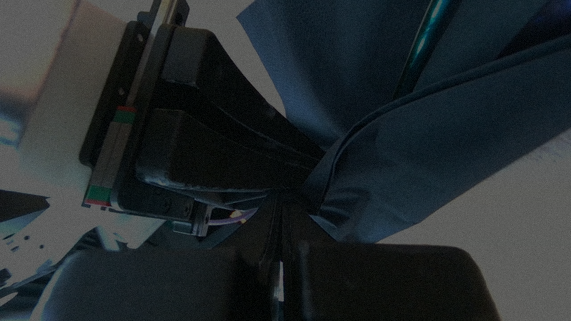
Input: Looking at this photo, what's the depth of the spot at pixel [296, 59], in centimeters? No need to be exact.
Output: 15 centimeters
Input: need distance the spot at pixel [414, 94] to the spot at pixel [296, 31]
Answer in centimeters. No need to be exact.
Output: 7 centimeters
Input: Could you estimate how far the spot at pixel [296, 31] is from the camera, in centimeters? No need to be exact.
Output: 14 centimeters
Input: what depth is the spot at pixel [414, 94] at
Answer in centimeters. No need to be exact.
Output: 9 centimeters
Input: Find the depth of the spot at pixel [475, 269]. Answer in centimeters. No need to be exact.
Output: 3 centimeters
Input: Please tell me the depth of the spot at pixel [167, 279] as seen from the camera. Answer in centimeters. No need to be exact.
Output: 3 centimeters
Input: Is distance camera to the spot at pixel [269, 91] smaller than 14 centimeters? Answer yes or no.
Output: No
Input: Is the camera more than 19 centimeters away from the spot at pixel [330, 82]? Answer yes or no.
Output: No
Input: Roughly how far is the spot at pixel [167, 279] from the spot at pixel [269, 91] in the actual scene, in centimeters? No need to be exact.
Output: 21 centimeters
